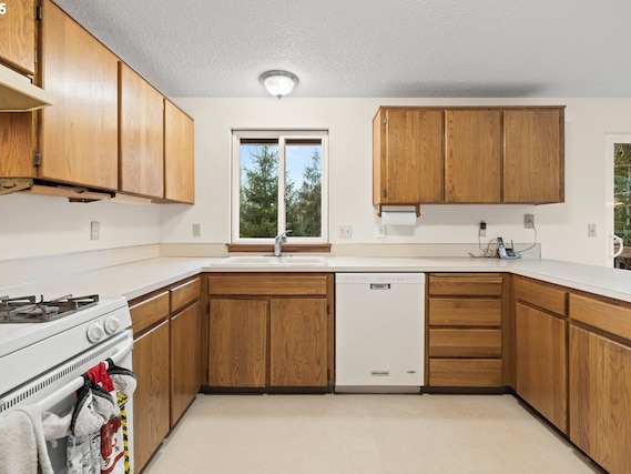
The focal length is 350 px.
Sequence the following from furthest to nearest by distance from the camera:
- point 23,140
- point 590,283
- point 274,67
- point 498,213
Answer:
point 498,213 → point 274,67 → point 590,283 → point 23,140

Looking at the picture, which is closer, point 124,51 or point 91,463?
point 91,463

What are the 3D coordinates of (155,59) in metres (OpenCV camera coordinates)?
(-1.09, -1.21, 2.39)

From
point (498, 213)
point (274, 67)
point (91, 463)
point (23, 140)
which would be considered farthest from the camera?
point (498, 213)

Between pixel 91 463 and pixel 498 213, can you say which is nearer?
pixel 91 463

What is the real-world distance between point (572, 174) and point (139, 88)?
342 cm

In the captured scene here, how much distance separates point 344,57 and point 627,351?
219 centimetres

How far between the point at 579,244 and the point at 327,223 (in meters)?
2.17

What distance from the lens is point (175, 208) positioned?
307cm

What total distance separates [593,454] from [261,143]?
2.99 metres

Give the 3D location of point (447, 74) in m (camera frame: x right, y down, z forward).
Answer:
(0.98, -1.21, 2.64)

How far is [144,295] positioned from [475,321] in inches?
80.6

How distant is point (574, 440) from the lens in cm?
176

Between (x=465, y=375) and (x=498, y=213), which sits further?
(x=498, y=213)

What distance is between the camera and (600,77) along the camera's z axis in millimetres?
2678

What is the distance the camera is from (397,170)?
271 centimetres

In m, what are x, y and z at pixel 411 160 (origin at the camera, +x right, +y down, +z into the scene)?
(0.74, -0.59, 2.70)

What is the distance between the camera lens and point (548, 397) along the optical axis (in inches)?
77.8

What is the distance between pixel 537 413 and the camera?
2.19 metres

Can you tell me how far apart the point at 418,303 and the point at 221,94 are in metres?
2.33

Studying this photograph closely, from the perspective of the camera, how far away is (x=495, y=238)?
10.0 ft

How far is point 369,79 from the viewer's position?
106 inches

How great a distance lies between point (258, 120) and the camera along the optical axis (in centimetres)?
308
